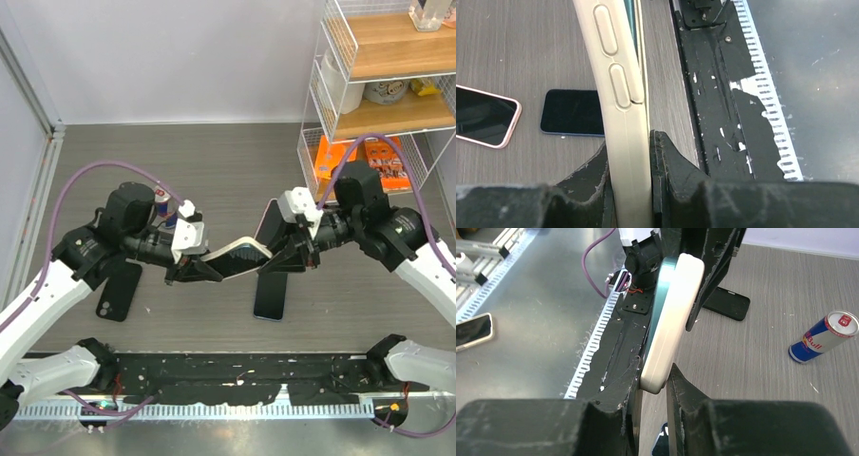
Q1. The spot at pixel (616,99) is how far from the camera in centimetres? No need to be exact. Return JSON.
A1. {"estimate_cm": 8}

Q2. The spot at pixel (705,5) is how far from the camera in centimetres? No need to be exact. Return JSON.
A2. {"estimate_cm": 48}

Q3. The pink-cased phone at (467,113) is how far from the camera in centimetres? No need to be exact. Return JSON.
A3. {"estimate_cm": 41}

